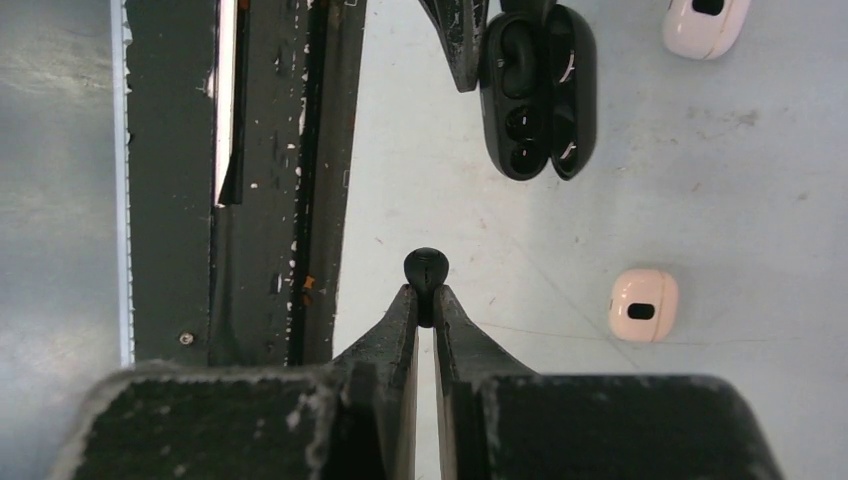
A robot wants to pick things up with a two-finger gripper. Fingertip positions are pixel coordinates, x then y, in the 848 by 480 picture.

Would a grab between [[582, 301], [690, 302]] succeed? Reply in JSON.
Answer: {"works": true}

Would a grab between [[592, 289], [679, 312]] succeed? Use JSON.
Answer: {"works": true}

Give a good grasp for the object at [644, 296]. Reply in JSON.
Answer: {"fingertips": [[592, 299], [680, 300]]}

